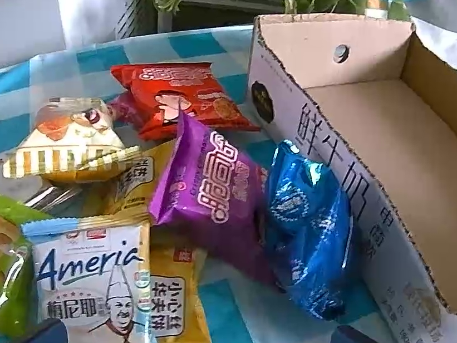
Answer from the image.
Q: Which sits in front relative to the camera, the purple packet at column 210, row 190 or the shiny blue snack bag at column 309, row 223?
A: the shiny blue snack bag
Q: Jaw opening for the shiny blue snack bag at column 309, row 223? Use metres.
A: 0.05 m
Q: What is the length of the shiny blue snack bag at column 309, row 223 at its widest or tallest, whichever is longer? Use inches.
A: 3 in
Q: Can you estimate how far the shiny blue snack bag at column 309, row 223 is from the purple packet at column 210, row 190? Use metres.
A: 0.06 m
